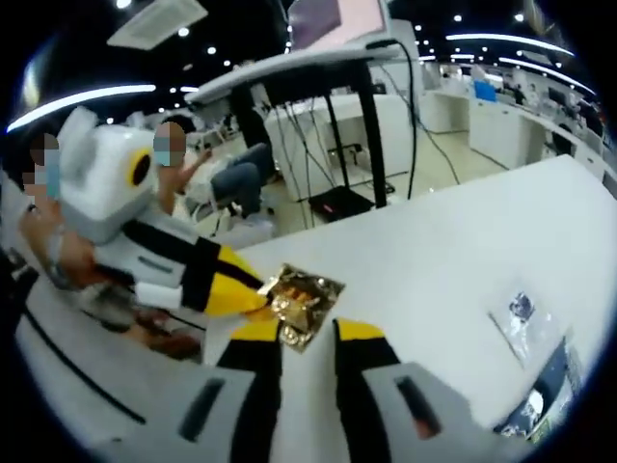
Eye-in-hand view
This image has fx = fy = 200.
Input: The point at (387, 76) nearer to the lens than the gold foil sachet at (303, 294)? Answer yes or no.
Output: no
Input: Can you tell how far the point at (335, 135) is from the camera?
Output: approx. 50.1 inches
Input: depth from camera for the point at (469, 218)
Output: approx. 6.7 inches
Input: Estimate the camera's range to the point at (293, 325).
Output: approx. 5.4 inches
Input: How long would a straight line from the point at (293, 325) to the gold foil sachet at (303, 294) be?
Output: approx. 1.1 inches
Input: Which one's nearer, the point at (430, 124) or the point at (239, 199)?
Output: the point at (239, 199)
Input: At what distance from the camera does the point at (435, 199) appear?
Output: approx. 8.2 inches
